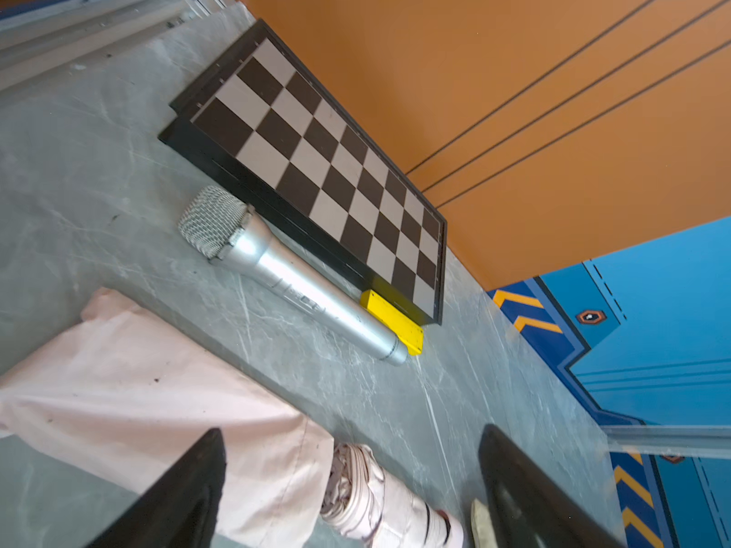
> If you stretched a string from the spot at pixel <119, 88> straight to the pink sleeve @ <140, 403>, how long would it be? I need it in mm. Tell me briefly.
Best guess: 215 millimetres.
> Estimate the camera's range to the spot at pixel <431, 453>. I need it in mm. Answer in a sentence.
It's about 341 millimetres away.
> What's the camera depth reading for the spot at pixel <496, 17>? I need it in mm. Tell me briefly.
Close to 318 millimetres.
